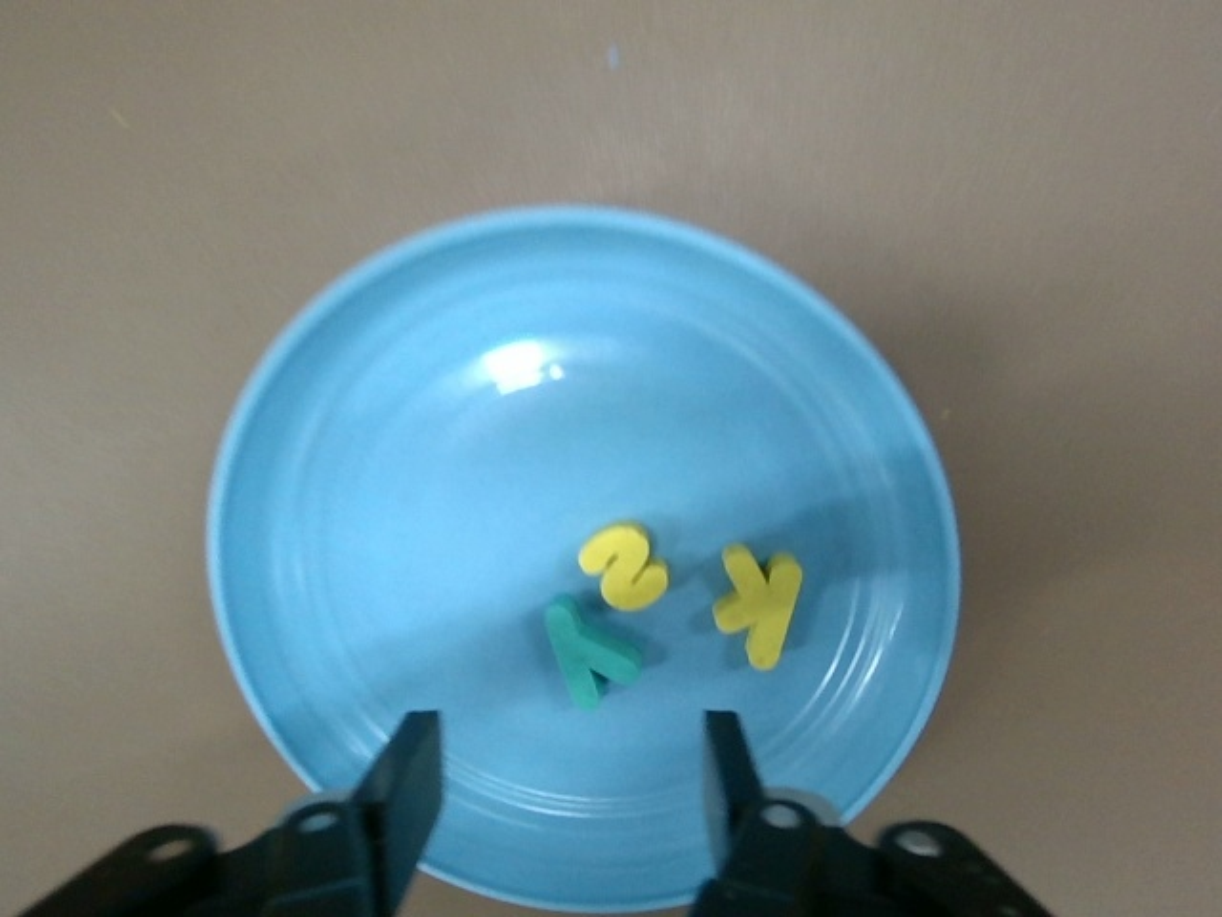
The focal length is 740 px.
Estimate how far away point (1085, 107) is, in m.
0.182
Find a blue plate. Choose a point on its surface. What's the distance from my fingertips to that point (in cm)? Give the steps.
Where the fingertips would meet: pixel (570, 746), depth ≈ 16.4 cm
Blue plate: pixel (524, 381), depth ≈ 19.9 cm
Forward = object depth − fingertip depth = 19.9 − 16.4 = 3.5 cm
Right of the fingertips ≈ -1.5 cm
Down from the fingertips ≈ -8.5 cm
Straight-line distance = √(forward² + right² + down²) = √(3.5² + (-1.5)² + (-8.5)²) = 9.3 cm
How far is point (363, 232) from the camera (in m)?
0.202
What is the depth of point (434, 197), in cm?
19.8
